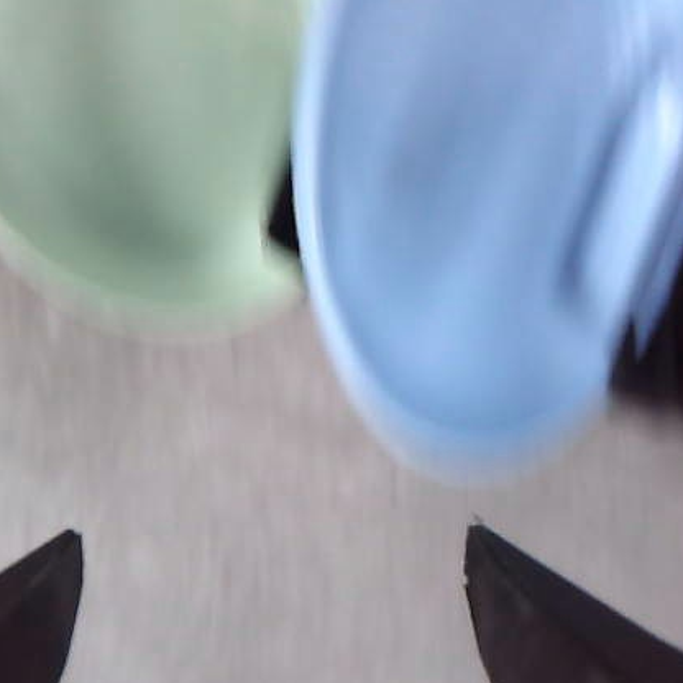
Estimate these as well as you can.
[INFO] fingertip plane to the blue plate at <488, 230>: 0.141 m
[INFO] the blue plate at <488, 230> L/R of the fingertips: right
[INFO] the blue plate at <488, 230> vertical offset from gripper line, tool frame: 0.028 m up
